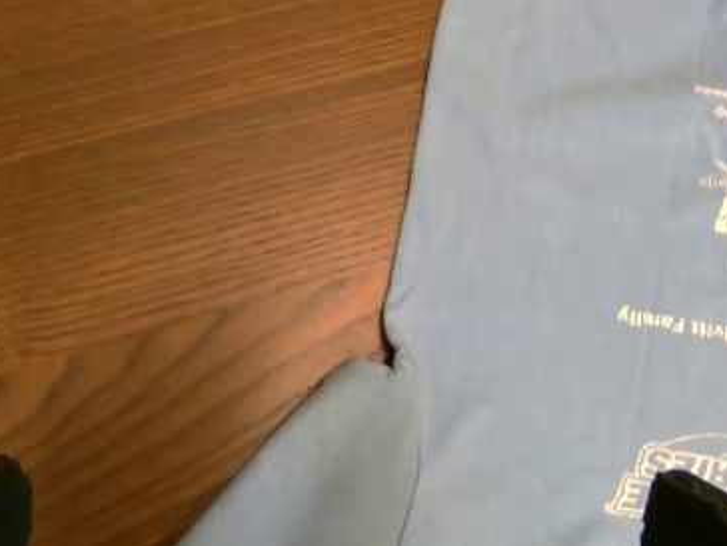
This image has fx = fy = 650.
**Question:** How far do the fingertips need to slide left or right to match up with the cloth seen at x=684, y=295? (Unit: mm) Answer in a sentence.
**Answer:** The lateral shift required before the jaws line up with the cloth seen at x=684, y=295 is 163 millimeters right.

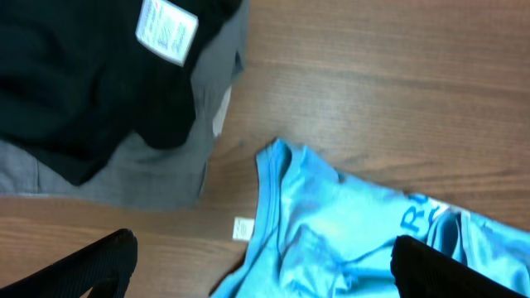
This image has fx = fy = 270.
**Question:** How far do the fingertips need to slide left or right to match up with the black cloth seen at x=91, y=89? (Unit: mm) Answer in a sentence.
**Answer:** The lateral shift required before the jaws line up with the black cloth seen at x=91, y=89 is 105 millimeters left.

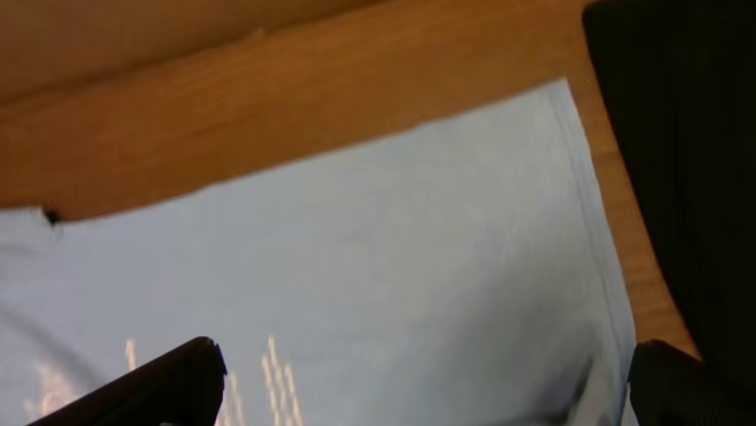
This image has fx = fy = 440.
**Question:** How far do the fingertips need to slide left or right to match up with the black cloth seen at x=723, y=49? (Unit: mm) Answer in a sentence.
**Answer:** The lateral shift required before the jaws line up with the black cloth seen at x=723, y=49 is 212 millimeters right.

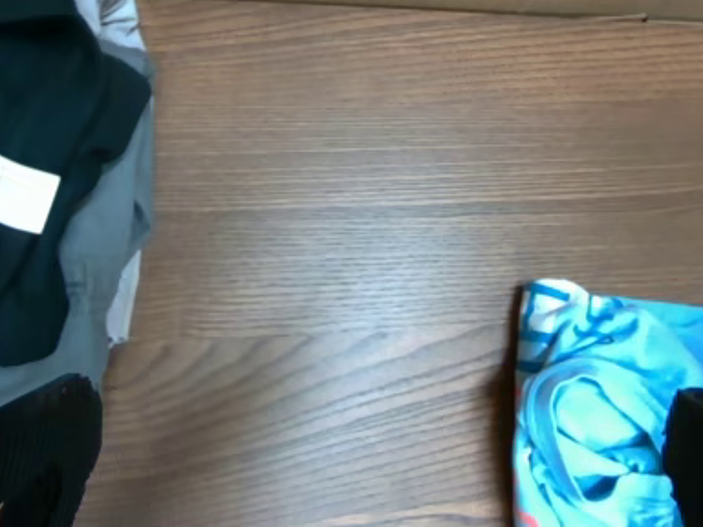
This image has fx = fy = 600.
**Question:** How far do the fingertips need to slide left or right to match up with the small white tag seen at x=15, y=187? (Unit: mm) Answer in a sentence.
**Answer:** The lateral shift required before the jaws line up with the small white tag seen at x=15, y=187 is 154 millimeters left.

